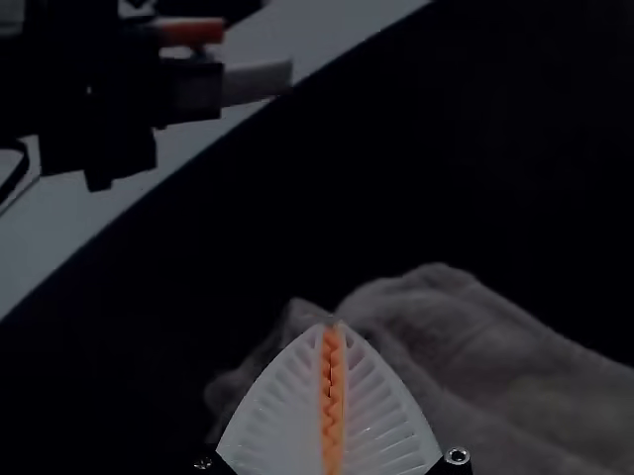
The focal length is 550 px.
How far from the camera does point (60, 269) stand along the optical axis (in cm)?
42.8
